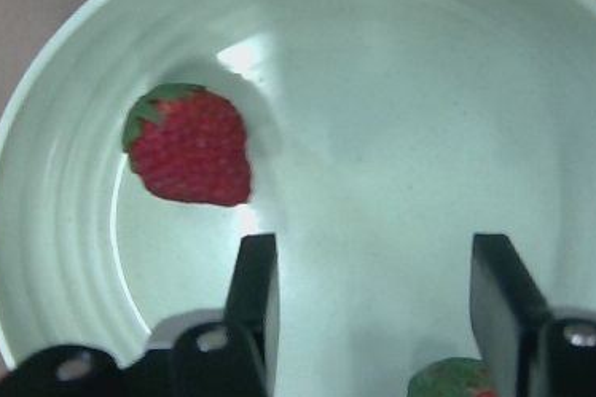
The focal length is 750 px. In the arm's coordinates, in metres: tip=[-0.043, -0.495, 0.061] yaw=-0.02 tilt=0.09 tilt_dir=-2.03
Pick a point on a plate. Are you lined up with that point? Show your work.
Plate: pixel (432, 90)
Spot straight below the gripper: (375, 176)
Error right in the picture ~ 0.015 m
Error up in the picture ~ 0.025 m
Picture right, in the arm's axes = (cos(yaw), sin(yaw)) = (cos(-0.02), sin(-0.02)) = (1.000, -0.020)
Picture up, in the arm's axes = (-sin(yaw), cos(yaw)) = (0.020, 1.000)
Move = error right * picture right + error up * picture up = 0.015 * (1.000, -0.020) + 0.025 * (0.020, 1.000) = (0.015, 0.025) m
New position = tip + move = (-0.043, -0.495) + (0.015, 0.025) = (-0.028, -0.470) m
Distance to move = sqrt(0.015**2 + 0.025**2) = 0.029 m
Lined up (within 0.02 m)? 0.029 >= 0.02, so no
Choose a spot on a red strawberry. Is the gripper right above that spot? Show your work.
Red strawberry: pixel (185, 136)
Spot straight below the gripper: (375, 176)
Error right in the picture ~ -0.049 m
Error up in the picture ~ 0.016 m
Picture right, in the arm's axes = (cos(yaw), sin(yaw)) = (cos(-0.02), sin(-0.02)) = (1.000, -0.020)
Picture up, in the arm's axes = (-sin(yaw), cos(yaw)) = (0.020, 1.000)
Move = error right * picture right + error up * picture up = -0.049 * (1.000, -0.020) + 0.016 * (0.020, 1.000) = (-0.049, 0.017) m
New position = tip + move = (-0.043, -0.495) + (-0.049, 0.017) = (-0.092, -0.478) m
Distance to move = sqrt((-0.049)**2 + 0.017**2) = 0.052 m
Lined up (within 0.02 m)? 0.052 >= 0.02, so no
